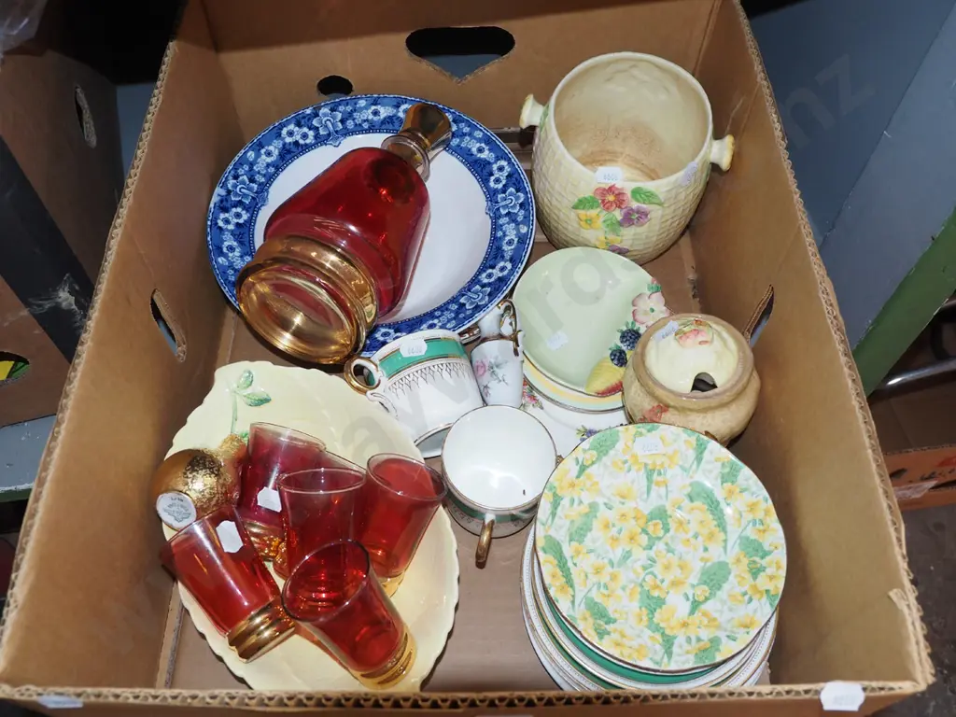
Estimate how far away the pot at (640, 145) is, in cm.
66.3
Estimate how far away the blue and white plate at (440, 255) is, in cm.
65.5
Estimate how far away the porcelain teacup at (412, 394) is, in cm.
57.9
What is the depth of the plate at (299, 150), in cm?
65.5
